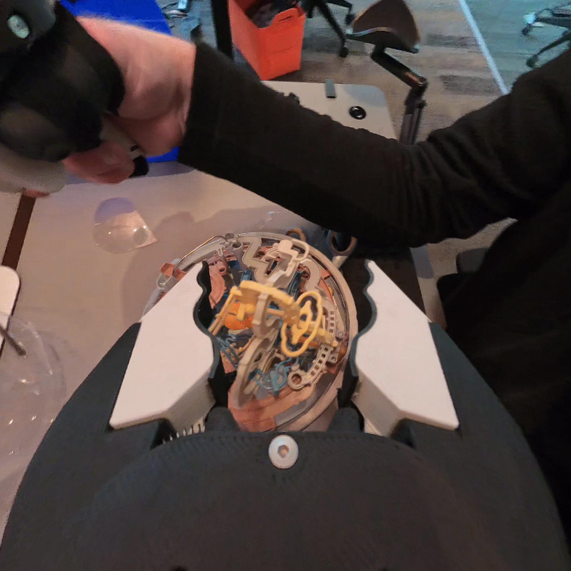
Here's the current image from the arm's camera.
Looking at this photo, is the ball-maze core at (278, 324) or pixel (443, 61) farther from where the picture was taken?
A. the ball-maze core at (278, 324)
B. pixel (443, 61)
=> B
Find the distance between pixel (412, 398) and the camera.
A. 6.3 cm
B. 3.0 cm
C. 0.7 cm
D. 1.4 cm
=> A
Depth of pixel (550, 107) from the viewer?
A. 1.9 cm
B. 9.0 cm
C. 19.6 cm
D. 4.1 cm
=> C
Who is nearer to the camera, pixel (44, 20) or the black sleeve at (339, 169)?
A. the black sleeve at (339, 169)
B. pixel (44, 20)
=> B
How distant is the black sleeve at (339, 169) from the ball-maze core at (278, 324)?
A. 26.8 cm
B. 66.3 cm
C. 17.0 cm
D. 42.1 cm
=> C
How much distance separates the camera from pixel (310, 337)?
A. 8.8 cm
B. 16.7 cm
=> B
